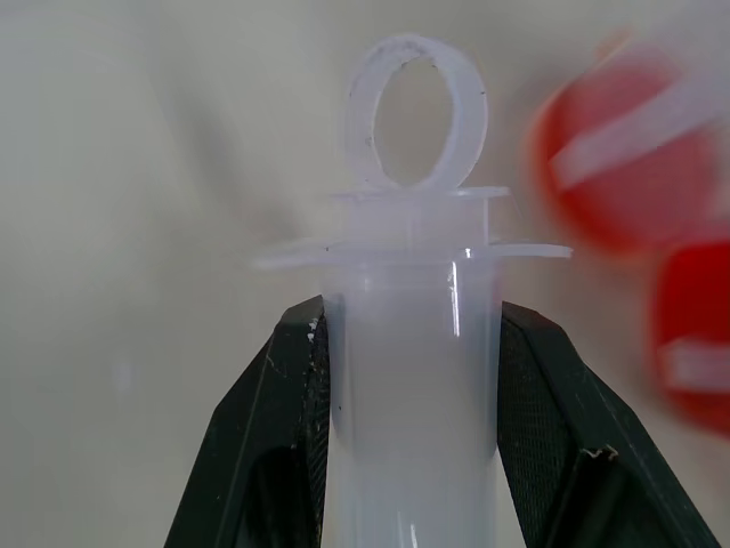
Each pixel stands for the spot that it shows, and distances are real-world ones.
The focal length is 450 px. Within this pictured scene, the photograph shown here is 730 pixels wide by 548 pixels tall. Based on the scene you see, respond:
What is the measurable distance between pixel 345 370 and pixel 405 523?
0.103 feet

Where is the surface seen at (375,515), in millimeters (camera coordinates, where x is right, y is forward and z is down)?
(2, 88, 47)

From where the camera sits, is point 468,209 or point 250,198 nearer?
point 468,209

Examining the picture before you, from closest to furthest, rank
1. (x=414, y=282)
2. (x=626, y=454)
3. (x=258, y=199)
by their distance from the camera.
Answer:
(x=626, y=454) < (x=414, y=282) < (x=258, y=199)

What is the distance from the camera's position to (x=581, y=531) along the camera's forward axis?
0.062 m

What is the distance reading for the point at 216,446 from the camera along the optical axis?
0.062 meters

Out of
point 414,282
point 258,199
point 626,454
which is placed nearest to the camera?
point 626,454

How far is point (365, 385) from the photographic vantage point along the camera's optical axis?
0.086m

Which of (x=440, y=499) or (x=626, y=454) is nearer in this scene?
(x=626, y=454)

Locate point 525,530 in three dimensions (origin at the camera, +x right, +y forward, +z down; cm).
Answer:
(2.6, 7.1, 4.1)

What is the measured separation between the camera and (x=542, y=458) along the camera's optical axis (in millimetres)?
67

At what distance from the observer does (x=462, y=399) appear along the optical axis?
3.29 inches

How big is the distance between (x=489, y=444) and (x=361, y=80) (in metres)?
0.086

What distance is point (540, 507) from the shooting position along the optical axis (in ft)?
0.220

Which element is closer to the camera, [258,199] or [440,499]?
[440,499]

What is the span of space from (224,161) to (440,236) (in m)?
0.075

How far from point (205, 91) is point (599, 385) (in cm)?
12.2

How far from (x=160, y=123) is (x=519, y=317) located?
4.34 inches

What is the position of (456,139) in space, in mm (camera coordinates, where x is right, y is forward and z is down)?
(19, 91, -28)

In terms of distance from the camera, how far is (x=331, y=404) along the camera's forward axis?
0.297 ft

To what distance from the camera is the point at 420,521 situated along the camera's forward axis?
0.086m

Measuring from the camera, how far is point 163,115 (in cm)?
12.7

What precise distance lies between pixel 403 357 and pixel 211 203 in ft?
0.249
